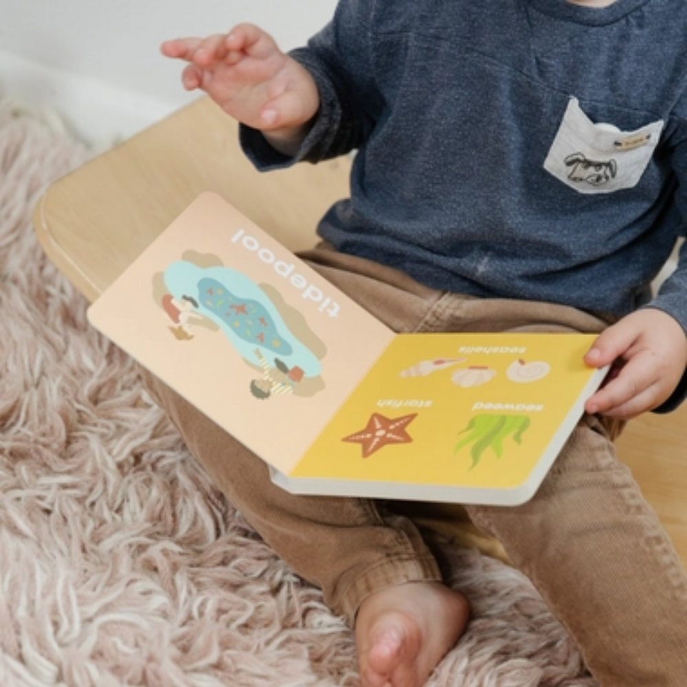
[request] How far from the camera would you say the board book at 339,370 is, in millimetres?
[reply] 1065
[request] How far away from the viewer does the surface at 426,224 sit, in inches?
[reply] 45.3
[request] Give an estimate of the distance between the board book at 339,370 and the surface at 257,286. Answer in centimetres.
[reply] 8.1
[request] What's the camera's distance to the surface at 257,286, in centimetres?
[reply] 109.7
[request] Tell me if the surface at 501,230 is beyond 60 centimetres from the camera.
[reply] Yes.
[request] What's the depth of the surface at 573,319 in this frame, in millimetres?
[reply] 1126
